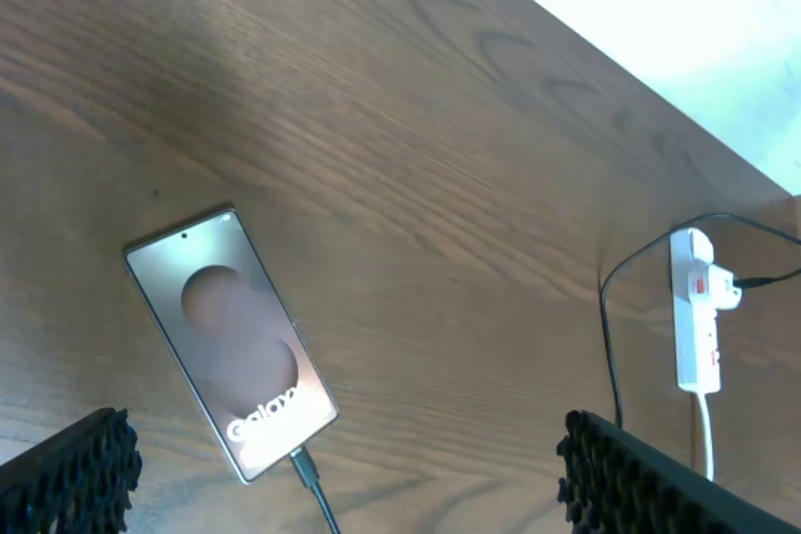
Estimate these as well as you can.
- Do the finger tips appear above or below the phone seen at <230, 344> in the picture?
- In the picture, the finger tips are below the phone seen at <230, 344>.
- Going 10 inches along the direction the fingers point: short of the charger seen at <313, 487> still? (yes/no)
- No
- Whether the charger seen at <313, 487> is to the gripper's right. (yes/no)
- No
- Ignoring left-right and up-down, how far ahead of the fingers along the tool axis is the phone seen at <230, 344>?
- That'd be 18.4 centimeters.
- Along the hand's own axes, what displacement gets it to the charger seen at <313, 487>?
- The gripper should go 3.1 centimeters left, 20.3 centimeters down and 15.5 centimeters forward.
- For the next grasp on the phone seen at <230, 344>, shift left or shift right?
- The answer is left.
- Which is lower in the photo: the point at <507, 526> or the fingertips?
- The point at <507, 526> is lower in the photo.
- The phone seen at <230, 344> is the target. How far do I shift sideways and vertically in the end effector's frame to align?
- The alignment correction needed for the phone seen at <230, 344> in gripper coordinates is 8.2 centimeters left and 10.7 centimeters down.
